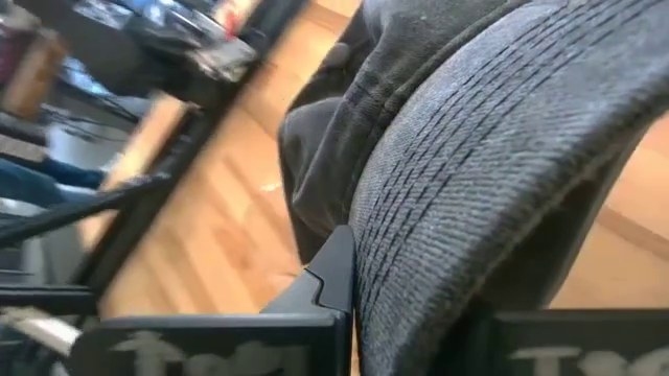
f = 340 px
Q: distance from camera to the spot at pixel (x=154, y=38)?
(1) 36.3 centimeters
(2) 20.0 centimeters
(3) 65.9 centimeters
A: 1
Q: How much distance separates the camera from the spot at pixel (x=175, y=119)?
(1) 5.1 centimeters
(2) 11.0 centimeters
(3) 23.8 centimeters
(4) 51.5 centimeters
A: 4
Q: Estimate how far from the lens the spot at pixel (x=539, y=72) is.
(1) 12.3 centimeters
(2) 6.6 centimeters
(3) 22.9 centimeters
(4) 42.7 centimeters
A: 2
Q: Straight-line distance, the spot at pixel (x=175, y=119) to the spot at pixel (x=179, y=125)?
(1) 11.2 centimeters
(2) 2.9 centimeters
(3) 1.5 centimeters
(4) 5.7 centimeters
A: 2
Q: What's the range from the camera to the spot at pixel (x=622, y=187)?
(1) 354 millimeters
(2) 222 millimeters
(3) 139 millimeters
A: 2
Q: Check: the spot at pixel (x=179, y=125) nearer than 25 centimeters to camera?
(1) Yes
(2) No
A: 2
